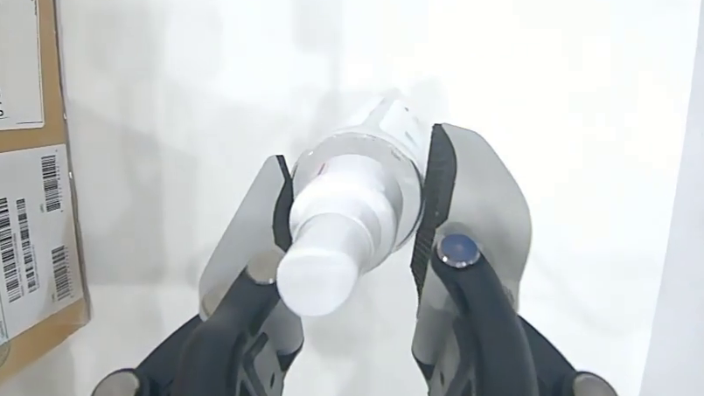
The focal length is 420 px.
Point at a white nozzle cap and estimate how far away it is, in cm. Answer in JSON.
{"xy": [322, 267], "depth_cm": 7.6}
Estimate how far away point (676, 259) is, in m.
0.749
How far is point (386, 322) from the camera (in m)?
0.242
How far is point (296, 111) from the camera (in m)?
0.228
